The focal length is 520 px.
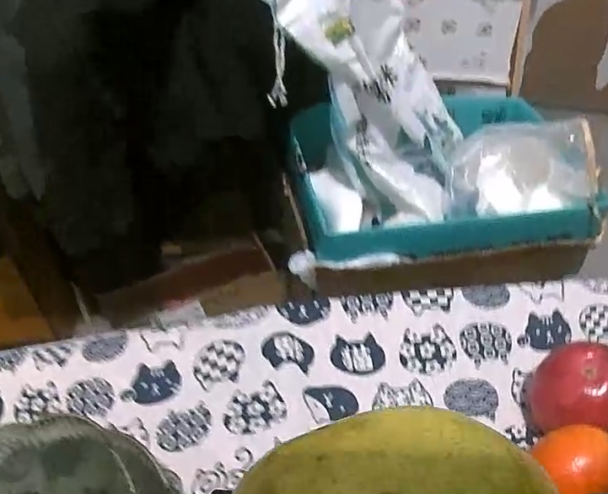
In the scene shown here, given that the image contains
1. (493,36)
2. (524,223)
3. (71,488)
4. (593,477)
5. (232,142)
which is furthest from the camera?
(493,36)

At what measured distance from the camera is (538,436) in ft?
1.03

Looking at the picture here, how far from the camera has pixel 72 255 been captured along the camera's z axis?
0.57m

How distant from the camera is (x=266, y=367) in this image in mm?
342

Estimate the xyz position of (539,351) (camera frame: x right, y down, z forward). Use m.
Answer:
(0.179, 0.077, 0.361)

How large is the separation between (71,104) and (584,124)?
53.6cm

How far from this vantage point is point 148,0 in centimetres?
47.3

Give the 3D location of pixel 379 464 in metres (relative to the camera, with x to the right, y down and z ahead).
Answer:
(0.012, 0.035, 0.077)

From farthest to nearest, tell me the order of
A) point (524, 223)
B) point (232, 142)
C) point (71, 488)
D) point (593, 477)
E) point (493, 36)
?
point (493, 36), point (232, 142), point (524, 223), point (71, 488), point (593, 477)

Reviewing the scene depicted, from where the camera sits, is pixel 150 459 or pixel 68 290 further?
pixel 68 290

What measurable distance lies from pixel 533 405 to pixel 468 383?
51 mm

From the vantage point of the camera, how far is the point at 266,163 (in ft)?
2.14

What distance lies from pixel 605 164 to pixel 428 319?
4.241 feet

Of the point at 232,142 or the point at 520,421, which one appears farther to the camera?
the point at 232,142

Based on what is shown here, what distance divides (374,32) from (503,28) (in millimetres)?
246

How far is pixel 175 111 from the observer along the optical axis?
2.010ft

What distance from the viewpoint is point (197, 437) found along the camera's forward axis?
0.32 metres

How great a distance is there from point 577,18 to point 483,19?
1.06 metres

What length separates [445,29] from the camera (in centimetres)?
69.7

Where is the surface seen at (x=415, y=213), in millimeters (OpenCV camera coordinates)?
(122, -39, 569)

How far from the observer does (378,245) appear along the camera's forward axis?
51.8 cm

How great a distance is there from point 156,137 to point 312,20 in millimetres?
253

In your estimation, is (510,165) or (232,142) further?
(232,142)
